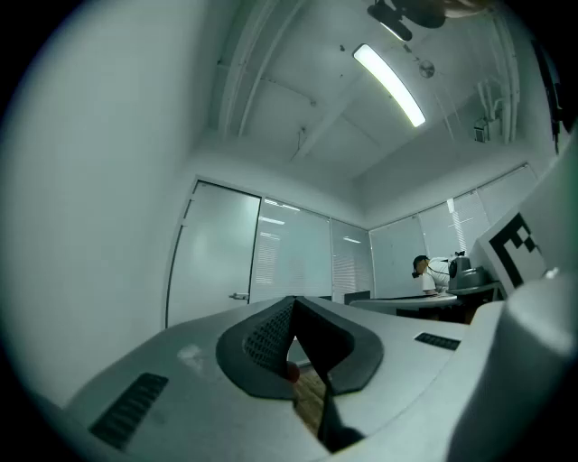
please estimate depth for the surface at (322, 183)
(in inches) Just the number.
107.7
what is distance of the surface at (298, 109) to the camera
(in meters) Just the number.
1.827
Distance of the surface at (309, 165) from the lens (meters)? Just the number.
2.700
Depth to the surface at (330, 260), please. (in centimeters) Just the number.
229.3
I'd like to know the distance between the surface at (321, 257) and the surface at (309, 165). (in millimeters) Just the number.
1889
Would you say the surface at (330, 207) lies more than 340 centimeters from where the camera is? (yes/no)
no
